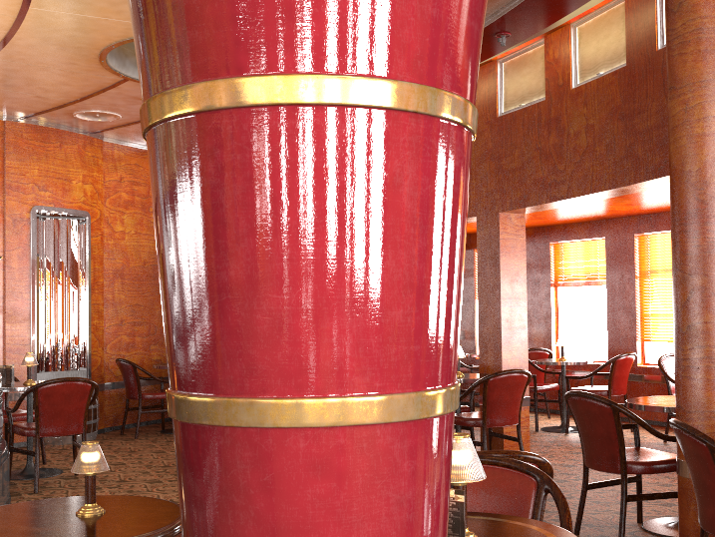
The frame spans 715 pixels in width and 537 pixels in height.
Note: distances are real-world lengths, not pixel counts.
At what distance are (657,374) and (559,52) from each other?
13.8ft

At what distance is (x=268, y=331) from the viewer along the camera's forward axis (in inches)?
25.0

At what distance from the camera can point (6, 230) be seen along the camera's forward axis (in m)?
8.70

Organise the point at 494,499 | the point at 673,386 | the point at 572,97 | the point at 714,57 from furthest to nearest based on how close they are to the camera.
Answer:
the point at 673,386 > the point at 572,97 > the point at 714,57 > the point at 494,499

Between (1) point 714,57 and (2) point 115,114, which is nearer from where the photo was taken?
(1) point 714,57

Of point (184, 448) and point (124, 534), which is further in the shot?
point (124, 534)

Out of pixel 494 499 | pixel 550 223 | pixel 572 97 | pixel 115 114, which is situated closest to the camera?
pixel 494 499

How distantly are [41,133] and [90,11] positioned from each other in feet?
11.6

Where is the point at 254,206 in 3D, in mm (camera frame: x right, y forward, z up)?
(-73, 633, 44)

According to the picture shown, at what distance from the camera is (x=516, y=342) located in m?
7.24

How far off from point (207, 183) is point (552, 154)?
617 cm

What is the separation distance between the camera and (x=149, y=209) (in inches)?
407

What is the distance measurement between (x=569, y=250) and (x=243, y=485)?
10080 mm

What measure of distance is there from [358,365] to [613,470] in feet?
14.0

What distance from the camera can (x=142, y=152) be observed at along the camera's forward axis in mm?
10282

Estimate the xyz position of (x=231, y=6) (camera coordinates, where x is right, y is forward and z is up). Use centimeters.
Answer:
(-9, 63, 18)

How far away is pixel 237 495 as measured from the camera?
648 mm

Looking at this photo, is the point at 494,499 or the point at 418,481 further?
the point at 494,499

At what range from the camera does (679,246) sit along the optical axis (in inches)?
164

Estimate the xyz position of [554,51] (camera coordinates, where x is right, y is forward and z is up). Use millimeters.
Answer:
(1473, 6550, 1617)

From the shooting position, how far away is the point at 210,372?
0.65 meters

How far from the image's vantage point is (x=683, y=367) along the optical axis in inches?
162

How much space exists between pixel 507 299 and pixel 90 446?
4.62 meters
